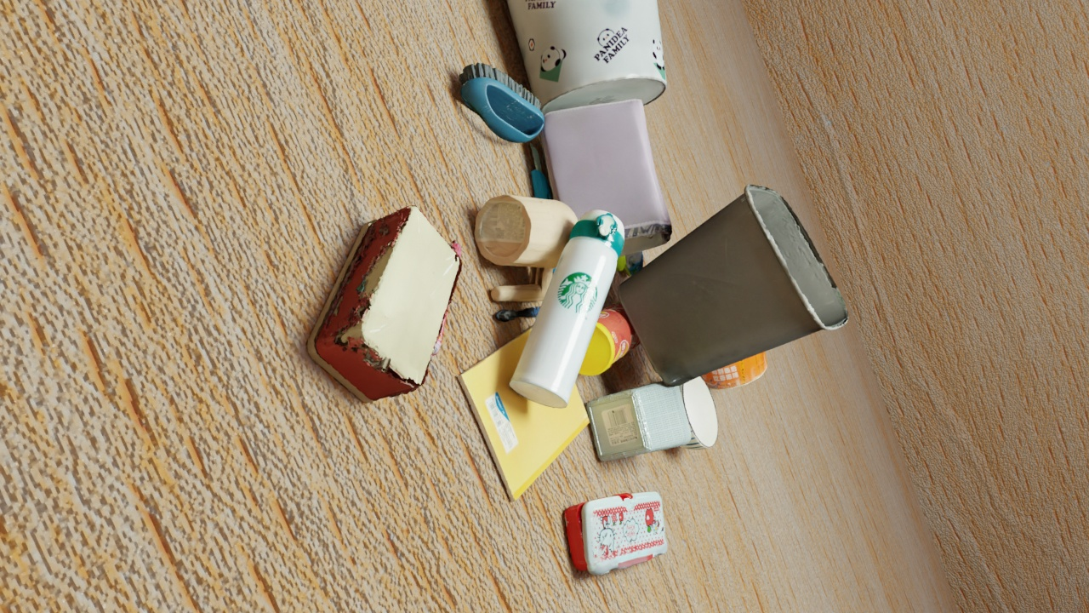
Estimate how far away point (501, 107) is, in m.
0.945
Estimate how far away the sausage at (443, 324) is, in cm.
78.7
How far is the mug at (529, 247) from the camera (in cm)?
90.9
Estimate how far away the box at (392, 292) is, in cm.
68.6
